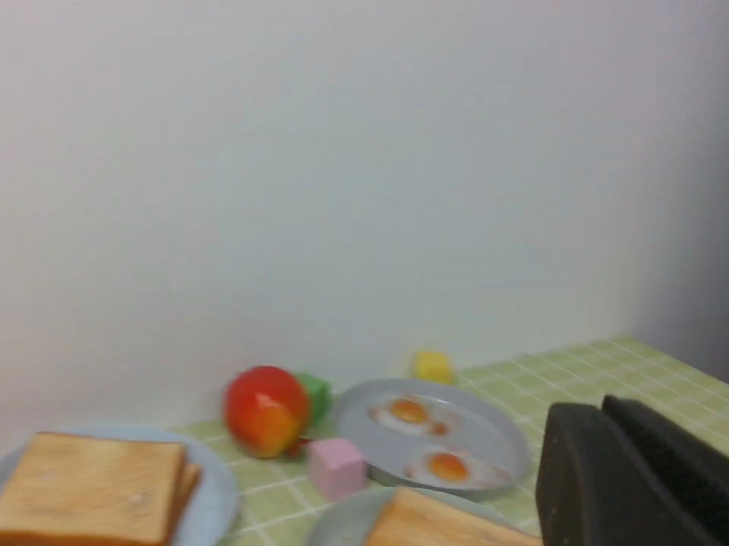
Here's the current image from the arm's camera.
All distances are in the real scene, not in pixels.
distance between the point at (709, 51) and the point at (617, 244) - 263 mm
the point at (709, 51) range from camera - 891 mm
camera depth of the point at (594, 211) - 876 mm
the point at (605, 359) range from camera - 942 mm
the point at (337, 444) observed depth - 584 mm
lens-to-point at (617, 244) distance - 925 mm
true distance the point at (594, 211) to the point at (654, 356) - 247 mm
range to the point at (654, 356) - 978 mm
